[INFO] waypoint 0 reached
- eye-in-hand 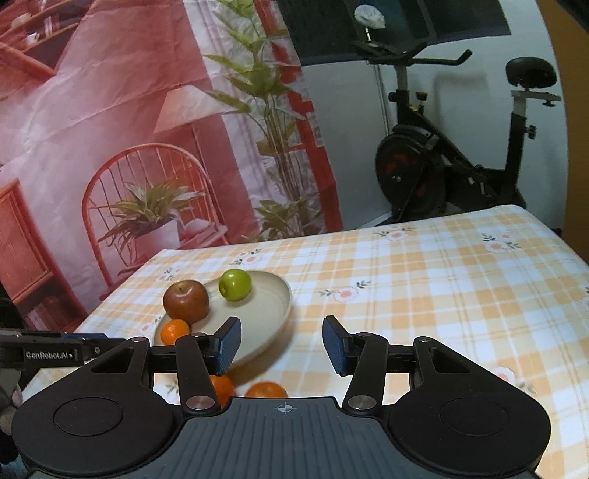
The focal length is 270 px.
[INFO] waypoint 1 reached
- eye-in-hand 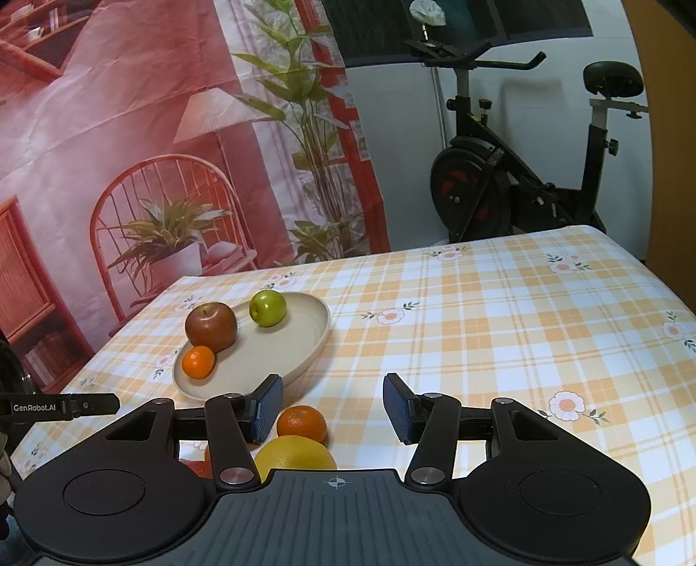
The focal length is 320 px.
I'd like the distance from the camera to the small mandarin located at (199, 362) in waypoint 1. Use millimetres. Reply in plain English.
That's 340 mm.
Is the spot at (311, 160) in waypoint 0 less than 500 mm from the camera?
No
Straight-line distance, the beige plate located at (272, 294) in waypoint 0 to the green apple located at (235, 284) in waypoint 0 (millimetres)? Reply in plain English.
52 mm or so.
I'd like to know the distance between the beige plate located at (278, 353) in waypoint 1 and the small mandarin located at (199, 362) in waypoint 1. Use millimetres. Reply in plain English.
roughly 92 mm
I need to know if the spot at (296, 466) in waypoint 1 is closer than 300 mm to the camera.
Yes
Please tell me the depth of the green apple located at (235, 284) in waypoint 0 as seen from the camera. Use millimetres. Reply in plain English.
That's 375 mm.
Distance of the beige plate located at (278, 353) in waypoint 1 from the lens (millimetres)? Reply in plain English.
Roughly 357 mm.
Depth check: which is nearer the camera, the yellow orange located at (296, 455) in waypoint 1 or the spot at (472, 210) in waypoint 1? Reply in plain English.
The yellow orange located at (296, 455) in waypoint 1, it seems.
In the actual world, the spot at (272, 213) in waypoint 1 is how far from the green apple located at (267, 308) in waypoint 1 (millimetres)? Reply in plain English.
About 577 mm, straight-line.
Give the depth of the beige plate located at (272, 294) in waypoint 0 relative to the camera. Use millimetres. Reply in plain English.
Roughly 374 mm from the viewpoint.
